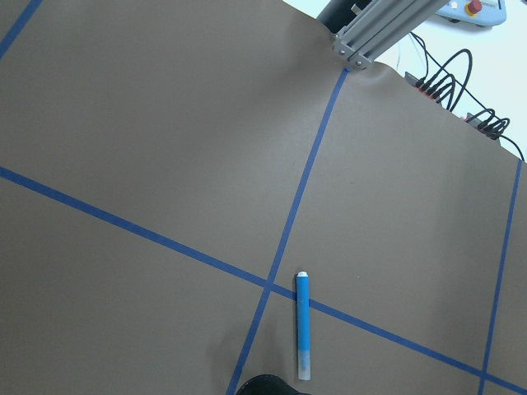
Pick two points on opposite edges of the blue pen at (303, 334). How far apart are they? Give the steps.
Real size ≈ 13.6 cm
Endpoints: (302, 271), (304, 379)
Size in the image = √((304 − 302)² + (379 − 271)²) = 108 px
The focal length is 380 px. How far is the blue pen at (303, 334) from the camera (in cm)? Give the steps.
Depth = focal length × real size ÷ size in the image = 380 × 13.6 ÷ 108 = 47.9 cm
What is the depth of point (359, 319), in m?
0.54
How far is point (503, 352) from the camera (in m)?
0.63
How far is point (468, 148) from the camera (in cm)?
68.0
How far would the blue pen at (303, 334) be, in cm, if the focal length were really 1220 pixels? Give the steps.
Depth = focal length × real size ÷ size in the image = 1220 × 13.6 ÷ 108 = 153.6 cm
